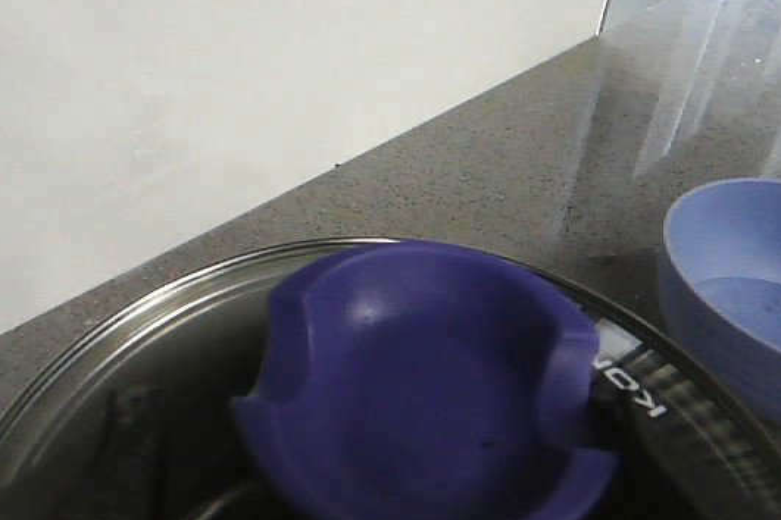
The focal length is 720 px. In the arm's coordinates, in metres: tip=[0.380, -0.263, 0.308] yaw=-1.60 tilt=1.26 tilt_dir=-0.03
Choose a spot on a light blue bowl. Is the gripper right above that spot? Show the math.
Light blue bowl: at (753, 256)
Where the gripper would land: (374, 444)
Offset right in the image ≈ 0.204 m
Offset up in the image ≈ 0.226 m
Image right, in the arm's axes = (cos(yaw), sin(yaw)) = (cos(-1.60), sin(-1.60)) = (-0.029, -1.000)
Image up, in the arm's axes = (-sin(yaw), cos(yaw)) = (1.000, -0.029)
Move = offset right × image right + offset up × image up = 0.204 × (-0.029, -1.000) + 0.226 × (1.000, -0.029) = (0.220, -0.211) m
Target = tip + move = (0.380, -0.263) + (0.220, -0.211) = (0.600, -0.474) m
Length of the move = √(0.220² + (-0.211)²) = 0.305 m
Lined up (within 0.02 m)? 0.305 ≥ 0.02, so no
